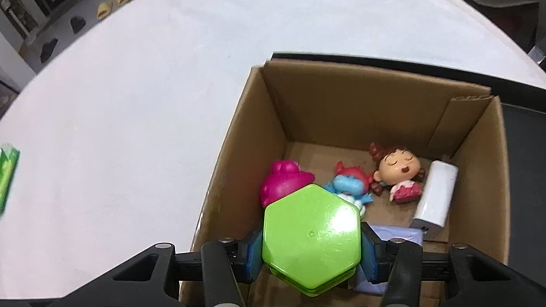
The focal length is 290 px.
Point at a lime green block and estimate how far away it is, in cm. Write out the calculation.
Position in the image: (311, 230)
Edges: (264, 213), (356, 264)
Apparent size = √((356 − 264)² + (264 − 213)²) = 105 px
Real size ≈ 4.3 cm
Depth = focal length × real size ÷ apparent size = 290 × 4.3 ÷ 105 = 11.9 cm
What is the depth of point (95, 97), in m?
0.337
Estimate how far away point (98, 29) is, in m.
0.438
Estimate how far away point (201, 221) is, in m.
0.133
